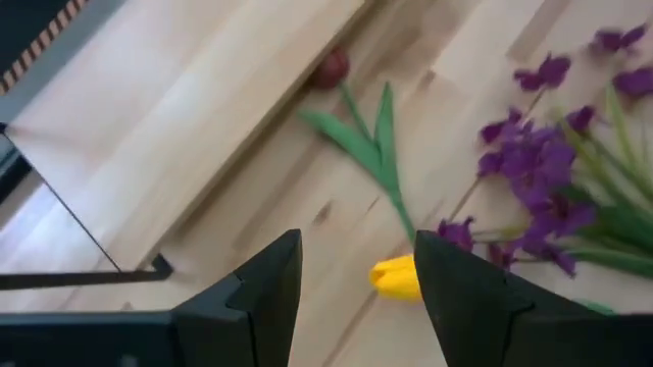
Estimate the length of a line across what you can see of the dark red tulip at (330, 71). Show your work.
Real size ≈ 3.8 cm
Edge pixels: (316, 86), (347, 55)
Size in the image = √((347 − 316)² + (86 − 55)²) = 44 px
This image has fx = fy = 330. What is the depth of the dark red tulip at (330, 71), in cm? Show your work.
Depth = focal length × real size ÷ size in the image = 330 × 3.8 ÷ 44 = 28.5 cm
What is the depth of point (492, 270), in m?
0.075
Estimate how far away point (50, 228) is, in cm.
31.6
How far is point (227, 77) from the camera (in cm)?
27.1
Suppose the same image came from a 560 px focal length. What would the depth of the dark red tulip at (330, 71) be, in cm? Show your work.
Depth = focal length × real size ÷ size in the image = 560 × 3.8 ÷ 44 = 48.4 cm
